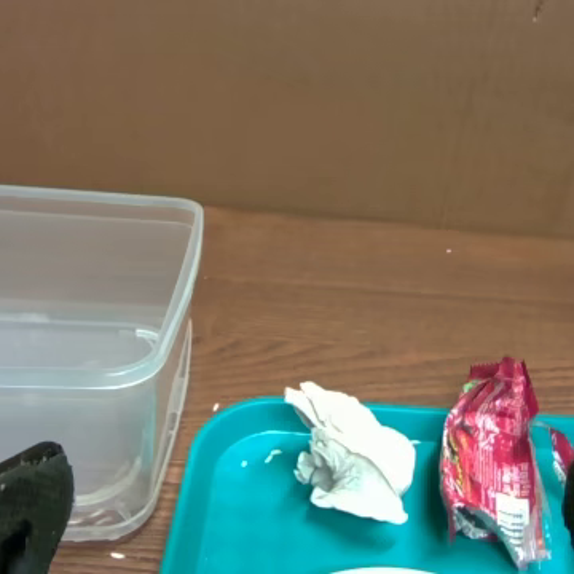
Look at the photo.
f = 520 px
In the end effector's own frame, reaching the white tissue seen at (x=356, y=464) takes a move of 2 cm to the right, 12 cm down and 12 cm forward.
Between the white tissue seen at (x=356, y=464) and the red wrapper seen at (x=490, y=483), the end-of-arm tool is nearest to the white tissue.
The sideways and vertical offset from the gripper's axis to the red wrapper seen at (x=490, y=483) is 9 cm to the right and 15 cm down.
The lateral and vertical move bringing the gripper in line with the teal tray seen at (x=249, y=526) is 4 cm to the left and 15 cm down.
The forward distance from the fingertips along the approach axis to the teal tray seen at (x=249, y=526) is 11 cm.
